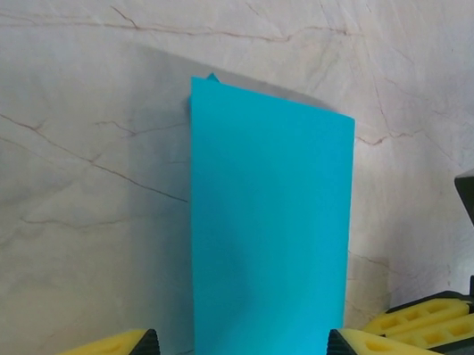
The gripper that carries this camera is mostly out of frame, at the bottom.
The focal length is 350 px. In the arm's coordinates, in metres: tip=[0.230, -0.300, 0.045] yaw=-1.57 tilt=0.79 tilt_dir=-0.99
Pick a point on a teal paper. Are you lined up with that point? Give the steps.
Teal paper: at (271, 158)
Where the gripper would land if lowered vertically: (192, 323)
Error right in the picture ≈ 0.030 m
Error up in the picture ≈ 0.054 m
Picture right, in the arm's axes = (cos(yaw), sin(yaw)) = (cos(-1.57), sin(-1.57)) = (0.001, -1.000)
Picture up, in the arm's axes = (-sin(yaw), cos(yaw)) = (1.000, 0.001)
Move = error right × picture right + error up × picture up = 0.030 × (0.001, -1.000) + 0.054 × (1.000, 0.001) = (0.054, -0.030) m
New position = tip + move = (0.230, -0.300) + (0.054, -0.030) = (0.284, -0.330) m
Distance to move = √(0.054² + (-0.030)²) = 0.062 m
Lined up (within 0.02 m)? 0.062 ≥ 0.02, so no
